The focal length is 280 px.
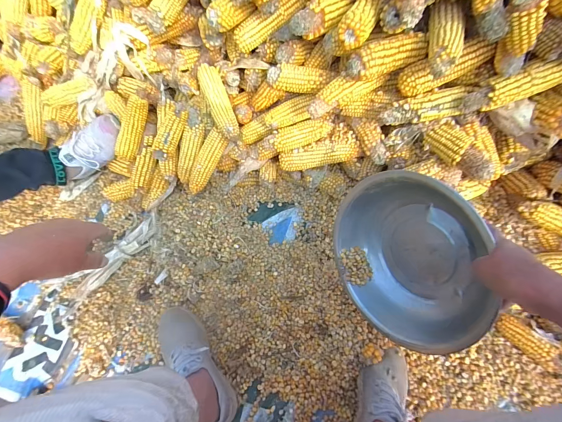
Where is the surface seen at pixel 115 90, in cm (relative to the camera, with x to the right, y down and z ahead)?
(-40.9, -29.7, 67.9)

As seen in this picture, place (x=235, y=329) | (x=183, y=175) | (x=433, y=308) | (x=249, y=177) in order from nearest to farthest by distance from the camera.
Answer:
(x=433, y=308)
(x=235, y=329)
(x=183, y=175)
(x=249, y=177)

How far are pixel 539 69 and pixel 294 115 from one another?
40.7 cm

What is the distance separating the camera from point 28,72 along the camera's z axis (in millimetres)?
777

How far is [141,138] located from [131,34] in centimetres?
22.5

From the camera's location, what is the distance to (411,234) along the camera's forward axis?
49.6 centimetres

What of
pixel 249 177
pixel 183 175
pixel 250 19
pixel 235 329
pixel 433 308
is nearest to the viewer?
pixel 433 308

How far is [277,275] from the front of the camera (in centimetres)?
65.3

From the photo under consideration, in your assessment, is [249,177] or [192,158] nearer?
[192,158]

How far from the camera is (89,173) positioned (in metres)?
0.751

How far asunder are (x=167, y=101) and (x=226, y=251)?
15.60 inches

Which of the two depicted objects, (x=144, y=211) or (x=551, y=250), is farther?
(x=144, y=211)

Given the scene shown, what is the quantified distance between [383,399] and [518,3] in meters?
0.637

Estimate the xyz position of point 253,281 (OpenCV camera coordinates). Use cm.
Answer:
(-6.5, 16.6, 64.7)

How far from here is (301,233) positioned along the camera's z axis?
2.348ft

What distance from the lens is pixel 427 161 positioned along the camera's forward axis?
516mm

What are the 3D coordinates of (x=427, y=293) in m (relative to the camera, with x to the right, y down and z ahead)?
(0.255, 0.142, 0.479)

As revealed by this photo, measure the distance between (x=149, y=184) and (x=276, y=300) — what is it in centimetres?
43.2

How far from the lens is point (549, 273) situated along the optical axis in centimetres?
26.9

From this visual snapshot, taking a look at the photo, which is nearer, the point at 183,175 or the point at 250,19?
the point at 250,19

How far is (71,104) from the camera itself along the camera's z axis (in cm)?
72.2

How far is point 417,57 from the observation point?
47.2 centimetres

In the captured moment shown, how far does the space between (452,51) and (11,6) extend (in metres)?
1.103
